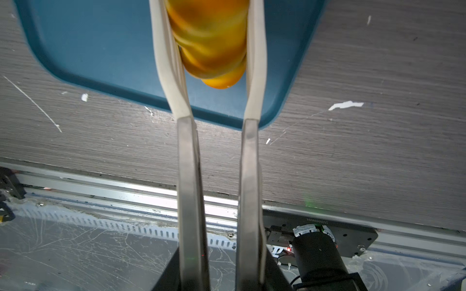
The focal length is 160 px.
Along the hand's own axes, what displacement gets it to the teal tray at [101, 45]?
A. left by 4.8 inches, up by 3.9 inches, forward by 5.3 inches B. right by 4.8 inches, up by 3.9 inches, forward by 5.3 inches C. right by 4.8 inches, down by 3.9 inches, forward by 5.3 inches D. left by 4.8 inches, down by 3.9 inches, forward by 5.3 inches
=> A. left by 4.8 inches, up by 3.9 inches, forward by 5.3 inches
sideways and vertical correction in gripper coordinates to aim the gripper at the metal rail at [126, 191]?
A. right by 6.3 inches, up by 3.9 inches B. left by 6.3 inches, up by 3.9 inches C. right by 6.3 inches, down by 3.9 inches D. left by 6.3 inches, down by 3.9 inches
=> D. left by 6.3 inches, down by 3.9 inches
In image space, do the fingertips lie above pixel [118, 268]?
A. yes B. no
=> A. yes
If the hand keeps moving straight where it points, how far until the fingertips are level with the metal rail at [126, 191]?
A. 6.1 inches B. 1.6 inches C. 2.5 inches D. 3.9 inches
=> A. 6.1 inches
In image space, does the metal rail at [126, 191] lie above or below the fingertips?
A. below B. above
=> B. above
